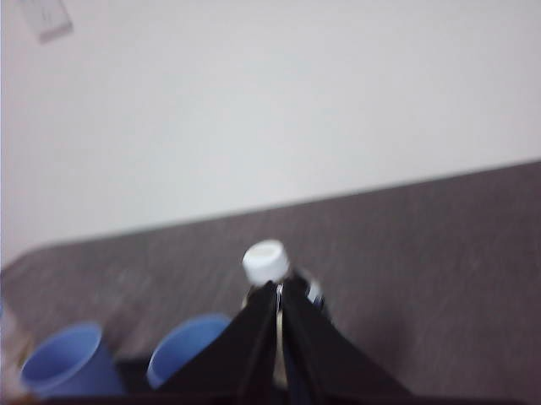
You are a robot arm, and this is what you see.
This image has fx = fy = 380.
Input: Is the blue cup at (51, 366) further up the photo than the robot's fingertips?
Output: No.
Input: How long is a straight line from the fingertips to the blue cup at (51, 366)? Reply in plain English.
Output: 40.5 centimeters, roughly.
